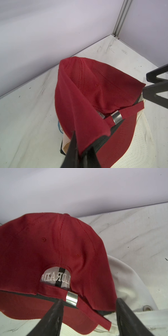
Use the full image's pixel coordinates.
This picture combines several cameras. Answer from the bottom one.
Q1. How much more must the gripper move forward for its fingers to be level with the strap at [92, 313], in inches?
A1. Roughly 0.9 inches.

